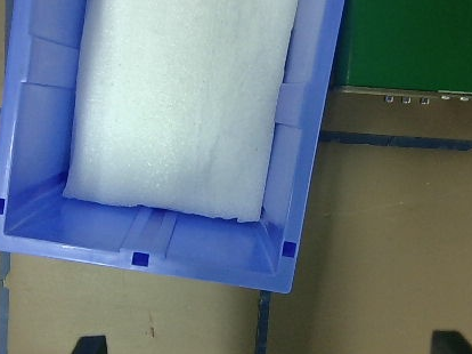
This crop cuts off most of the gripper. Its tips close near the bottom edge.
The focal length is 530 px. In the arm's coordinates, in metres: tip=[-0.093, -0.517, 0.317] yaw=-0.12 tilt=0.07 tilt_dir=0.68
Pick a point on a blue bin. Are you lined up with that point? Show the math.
Blue bin: at (32, 220)
Where the gripper would land: (226, 203)
Error right in the picture ≈ -0.139 m
Error up in the picture ≈ 0.002 m
Picture right, in the arm's axes = (cos(yaw), sin(yaw)) = (cos(-0.12), sin(-0.12)) = (0.993, -0.120)
Picture up, in the arm's axes = (-sin(yaw), cos(yaw)) = (0.120, 0.993)
Move = error right × picture right + error up × picture up = -0.139 × (0.993, -0.120) + 0.002 × (0.120, 0.993) = (-0.138, 0.019) m
New position = tip + move = (-0.093, -0.517) + (-0.138, 0.019) = (-0.231, -0.498) m
Length of the move = √((-0.138)² + 0.019²) = 0.139 m
Lined up (within 0.02 m)? 0.139 ≥ 0.02, so no
